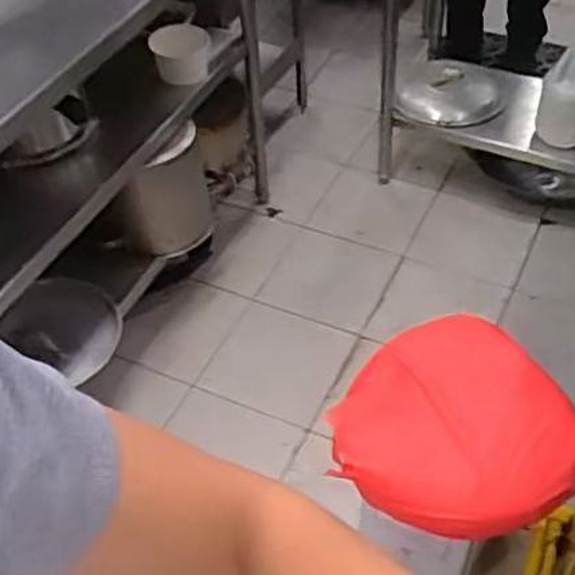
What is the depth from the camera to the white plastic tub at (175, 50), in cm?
174.6
